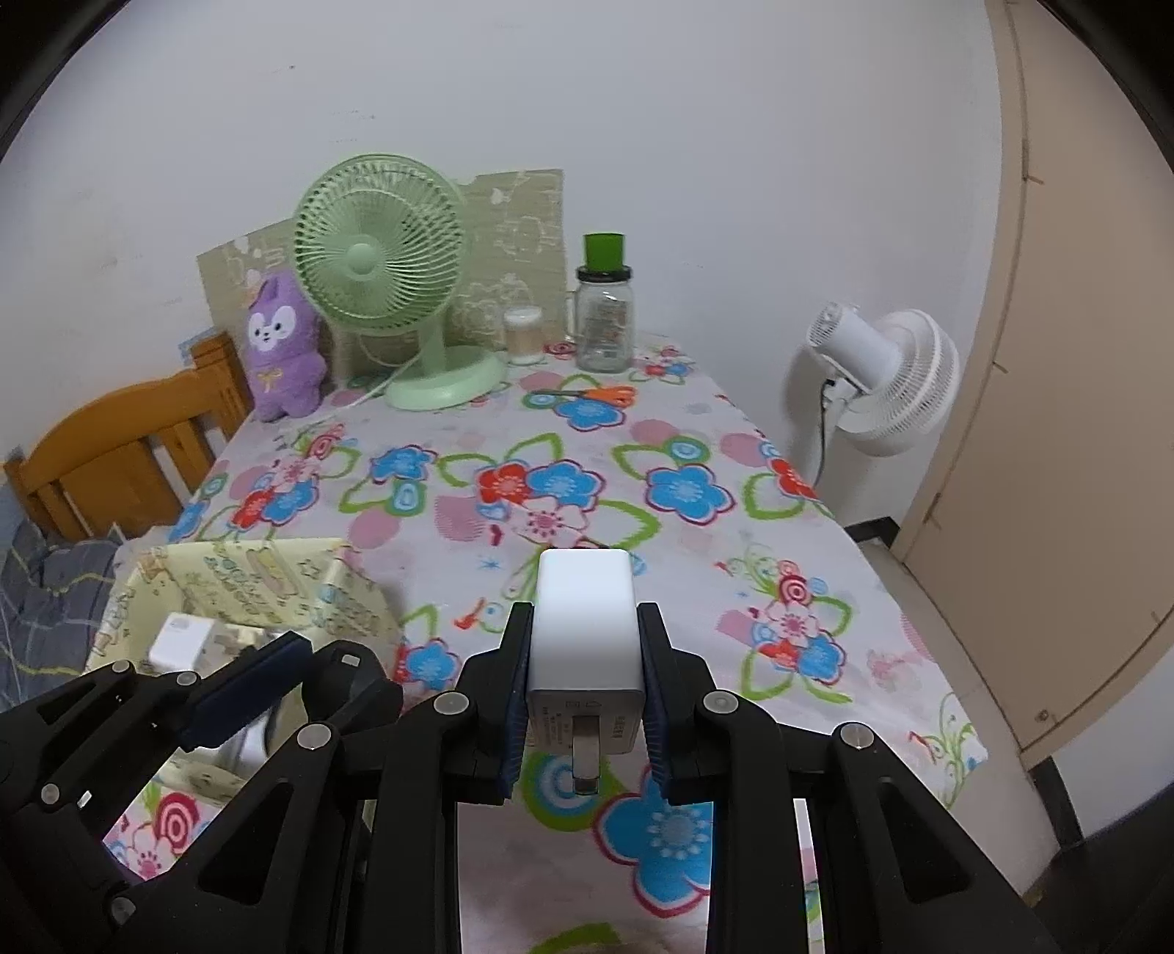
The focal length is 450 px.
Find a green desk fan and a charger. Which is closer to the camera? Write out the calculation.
Green desk fan: at (381, 246), depth ≈ 36.3 cm
Charger: at (585, 684), depth ≈ 9.0 cm
Depths: 9.0 < 36.3
Answer: charger
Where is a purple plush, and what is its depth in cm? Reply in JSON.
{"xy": [283, 362], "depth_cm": 50.5}
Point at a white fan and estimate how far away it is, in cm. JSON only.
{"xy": [894, 369], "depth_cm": 59.6}
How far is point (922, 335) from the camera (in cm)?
55.2
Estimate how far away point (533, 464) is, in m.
0.43
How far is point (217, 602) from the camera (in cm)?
24.4
